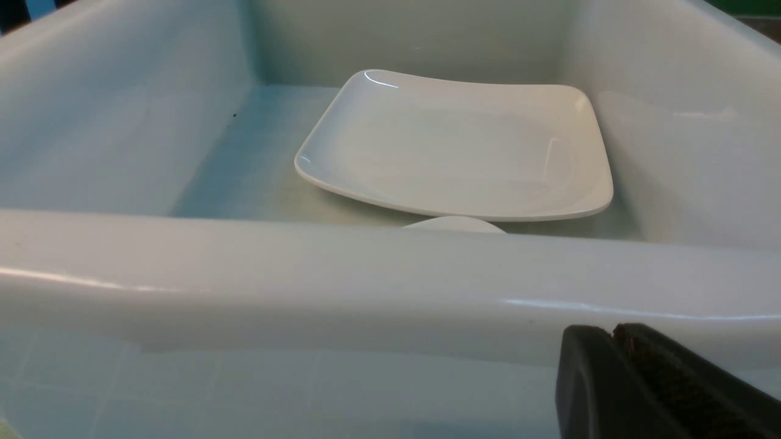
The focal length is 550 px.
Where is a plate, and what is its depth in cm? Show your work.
Location: (429, 147)
Opposite edges: (309, 135), (607, 159)
Span in pixels = sqrt((607 - 309)^2 + (159 - 135)^2) = 299 px
Real span ≈ 23.5 cm
Distance = focal length * real span / span in pixels = 550 * 23.5 / 299 = 43.2 cm
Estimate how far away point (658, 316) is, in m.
0.115
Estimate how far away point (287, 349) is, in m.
0.130
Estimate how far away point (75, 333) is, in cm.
13.4
